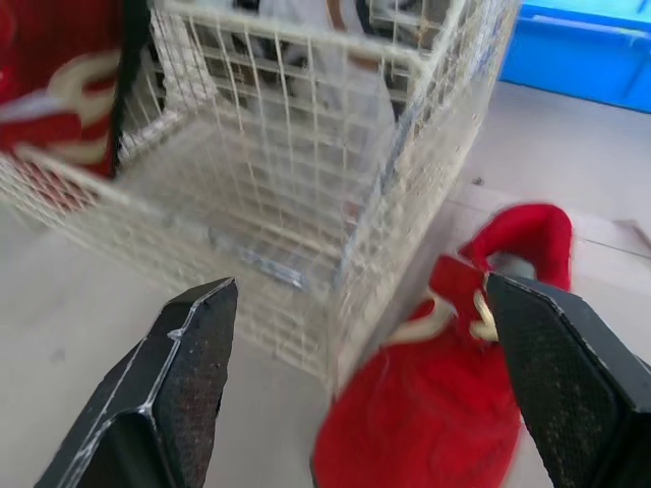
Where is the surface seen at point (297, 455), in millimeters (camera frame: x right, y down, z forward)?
(-12, 96, 180)

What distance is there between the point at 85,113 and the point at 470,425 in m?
0.234

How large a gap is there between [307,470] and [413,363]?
67 mm

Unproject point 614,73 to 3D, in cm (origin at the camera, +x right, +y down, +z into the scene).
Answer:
(25.3, -14.9, 34.0)

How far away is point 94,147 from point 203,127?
137 mm

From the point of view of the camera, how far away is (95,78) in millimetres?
203

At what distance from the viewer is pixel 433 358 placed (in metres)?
0.172

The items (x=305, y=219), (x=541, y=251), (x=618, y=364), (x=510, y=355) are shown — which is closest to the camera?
(x=618, y=364)

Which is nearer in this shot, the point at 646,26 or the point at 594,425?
the point at 594,425

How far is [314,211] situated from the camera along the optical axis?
281 mm

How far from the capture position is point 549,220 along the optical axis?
0.630 feet

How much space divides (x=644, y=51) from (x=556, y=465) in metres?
0.382

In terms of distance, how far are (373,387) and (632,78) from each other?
1.172 feet

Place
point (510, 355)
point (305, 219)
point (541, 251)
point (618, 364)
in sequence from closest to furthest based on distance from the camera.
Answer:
point (618, 364), point (510, 355), point (541, 251), point (305, 219)

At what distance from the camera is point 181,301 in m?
0.080

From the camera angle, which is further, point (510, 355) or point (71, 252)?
point (71, 252)

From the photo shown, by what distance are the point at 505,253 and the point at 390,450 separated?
119 millimetres

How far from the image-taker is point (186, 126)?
0.349m

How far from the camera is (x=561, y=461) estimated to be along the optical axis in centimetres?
6.9

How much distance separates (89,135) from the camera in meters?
0.215

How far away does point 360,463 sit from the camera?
0.158 m

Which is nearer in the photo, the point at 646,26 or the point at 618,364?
the point at 618,364

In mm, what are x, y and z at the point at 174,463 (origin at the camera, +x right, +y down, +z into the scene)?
(-23, 34, 62)
